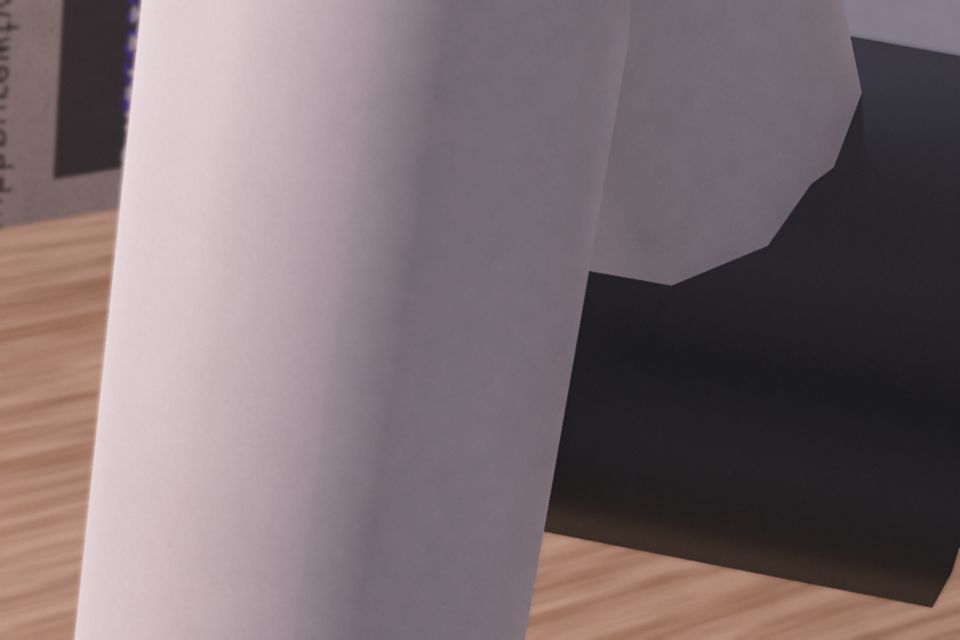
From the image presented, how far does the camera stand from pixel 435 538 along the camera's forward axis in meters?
0.390

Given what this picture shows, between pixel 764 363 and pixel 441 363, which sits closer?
pixel 441 363

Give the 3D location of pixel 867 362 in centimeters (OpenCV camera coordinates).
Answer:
(5.9, 0.7, 41.2)

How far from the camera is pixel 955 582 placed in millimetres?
1225

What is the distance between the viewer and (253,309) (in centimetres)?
37.5

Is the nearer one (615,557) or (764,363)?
(764,363)

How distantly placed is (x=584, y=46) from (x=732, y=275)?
2.25 inches

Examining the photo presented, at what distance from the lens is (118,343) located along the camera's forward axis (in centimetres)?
39.9

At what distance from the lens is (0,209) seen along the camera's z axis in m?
1.397

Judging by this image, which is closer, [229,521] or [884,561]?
[229,521]

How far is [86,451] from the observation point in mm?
1229

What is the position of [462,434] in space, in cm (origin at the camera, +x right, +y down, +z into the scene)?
(-0.2, 1.6, 38.5)

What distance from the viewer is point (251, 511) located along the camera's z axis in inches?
15.15

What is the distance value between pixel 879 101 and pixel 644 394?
6.0cm

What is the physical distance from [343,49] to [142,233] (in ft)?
0.156

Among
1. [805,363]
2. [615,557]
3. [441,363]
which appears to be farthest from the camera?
[615,557]

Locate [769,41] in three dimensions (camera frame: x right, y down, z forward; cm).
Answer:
(4.3, -4.1, 39.6)

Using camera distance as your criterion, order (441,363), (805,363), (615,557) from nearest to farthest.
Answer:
(441,363), (805,363), (615,557)

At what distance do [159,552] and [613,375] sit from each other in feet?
0.249

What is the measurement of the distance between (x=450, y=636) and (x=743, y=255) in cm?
7.4

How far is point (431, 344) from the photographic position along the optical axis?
37.6 cm

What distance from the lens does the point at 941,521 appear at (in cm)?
42.2

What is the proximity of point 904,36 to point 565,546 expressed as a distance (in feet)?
9.110
